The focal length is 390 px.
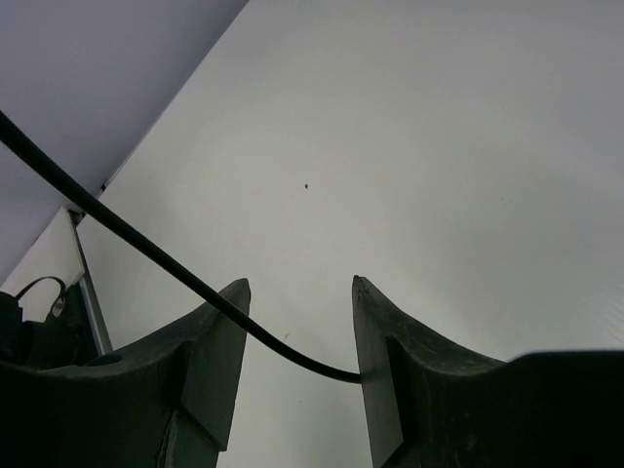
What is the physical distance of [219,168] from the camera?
17.86 inches

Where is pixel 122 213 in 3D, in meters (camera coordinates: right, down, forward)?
(-0.270, -0.034, 0.541)

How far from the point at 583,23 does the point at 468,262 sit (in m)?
0.20

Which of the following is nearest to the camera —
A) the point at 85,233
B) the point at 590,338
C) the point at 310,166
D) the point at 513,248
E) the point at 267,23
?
the point at 590,338

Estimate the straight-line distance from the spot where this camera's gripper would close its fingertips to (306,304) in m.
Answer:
0.18

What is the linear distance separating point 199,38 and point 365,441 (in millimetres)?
618

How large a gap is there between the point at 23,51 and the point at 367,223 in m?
0.54

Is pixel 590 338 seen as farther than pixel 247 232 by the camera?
No

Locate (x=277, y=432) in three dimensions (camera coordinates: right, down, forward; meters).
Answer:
(-0.028, 0.151, 0.297)

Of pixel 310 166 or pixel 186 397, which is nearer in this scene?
pixel 186 397

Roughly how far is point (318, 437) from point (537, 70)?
0.32m

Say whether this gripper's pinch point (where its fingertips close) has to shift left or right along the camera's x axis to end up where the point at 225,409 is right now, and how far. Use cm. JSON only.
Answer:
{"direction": "left", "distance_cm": 2.0}

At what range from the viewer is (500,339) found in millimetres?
237

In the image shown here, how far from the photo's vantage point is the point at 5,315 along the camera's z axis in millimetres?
400

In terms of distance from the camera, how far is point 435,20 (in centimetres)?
35.4

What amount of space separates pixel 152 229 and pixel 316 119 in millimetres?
252

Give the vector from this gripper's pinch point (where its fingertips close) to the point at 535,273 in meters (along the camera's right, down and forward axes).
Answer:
(0.144, 0.004, 0.090)

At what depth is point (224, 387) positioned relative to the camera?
4.24 inches

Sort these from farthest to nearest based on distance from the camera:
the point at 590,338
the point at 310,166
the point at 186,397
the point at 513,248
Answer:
the point at 310,166
the point at 513,248
the point at 590,338
the point at 186,397

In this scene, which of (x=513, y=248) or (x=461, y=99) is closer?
(x=513, y=248)

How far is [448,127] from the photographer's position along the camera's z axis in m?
0.31

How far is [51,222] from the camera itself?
64.5cm

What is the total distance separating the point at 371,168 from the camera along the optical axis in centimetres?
33.5

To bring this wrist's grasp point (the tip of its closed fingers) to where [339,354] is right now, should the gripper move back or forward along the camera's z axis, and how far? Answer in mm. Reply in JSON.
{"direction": "forward", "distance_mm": 142}

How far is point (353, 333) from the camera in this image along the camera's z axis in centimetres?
29.2

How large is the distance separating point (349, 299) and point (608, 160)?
0.641 feet

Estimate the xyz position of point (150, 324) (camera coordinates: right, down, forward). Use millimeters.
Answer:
(-180, 96, 423)
